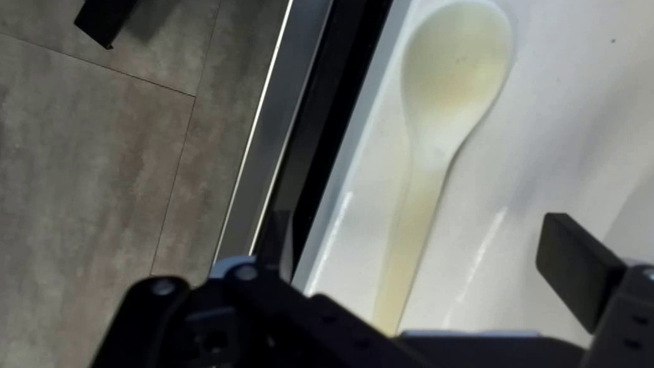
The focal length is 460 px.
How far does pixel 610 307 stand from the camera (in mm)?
96

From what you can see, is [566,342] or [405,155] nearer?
[566,342]

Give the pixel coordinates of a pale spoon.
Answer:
(433, 148)

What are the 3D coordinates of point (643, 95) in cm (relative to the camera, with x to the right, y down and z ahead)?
(11.5, -3.2, 16.9)

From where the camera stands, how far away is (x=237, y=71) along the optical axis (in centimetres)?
101.1

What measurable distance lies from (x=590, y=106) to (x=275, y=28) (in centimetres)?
89.2

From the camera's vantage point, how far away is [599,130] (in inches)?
6.82

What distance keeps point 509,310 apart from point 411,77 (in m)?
0.108

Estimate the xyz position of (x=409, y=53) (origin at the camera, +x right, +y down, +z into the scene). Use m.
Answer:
(0.029, -0.046, 0.163)

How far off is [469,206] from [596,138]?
0.173 feet

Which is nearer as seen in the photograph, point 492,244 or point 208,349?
point 208,349

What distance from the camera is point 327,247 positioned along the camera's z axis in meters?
0.189

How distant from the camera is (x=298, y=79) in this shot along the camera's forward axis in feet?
0.754

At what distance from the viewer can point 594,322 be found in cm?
12.9

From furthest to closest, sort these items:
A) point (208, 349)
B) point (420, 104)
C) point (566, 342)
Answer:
1. point (420, 104)
2. point (208, 349)
3. point (566, 342)

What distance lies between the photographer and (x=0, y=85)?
101.9 cm

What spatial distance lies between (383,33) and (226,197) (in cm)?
95.4

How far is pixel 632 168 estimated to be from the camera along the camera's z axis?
17.8 centimetres
